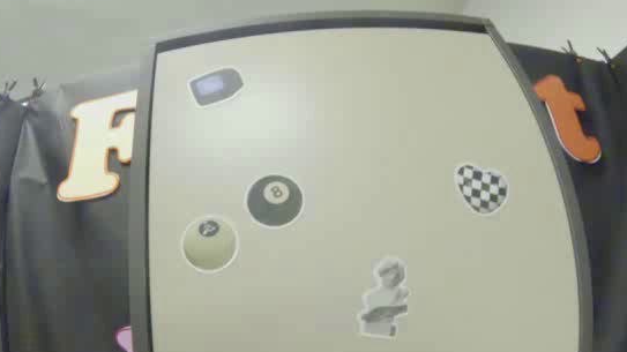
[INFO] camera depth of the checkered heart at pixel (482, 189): 23.1 cm.
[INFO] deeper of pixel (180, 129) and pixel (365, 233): Pixel (180, 129).
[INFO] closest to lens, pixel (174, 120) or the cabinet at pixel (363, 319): The cabinet at pixel (363, 319).
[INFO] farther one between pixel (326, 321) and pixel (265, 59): Pixel (265, 59).
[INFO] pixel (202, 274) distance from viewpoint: 20.8 cm.
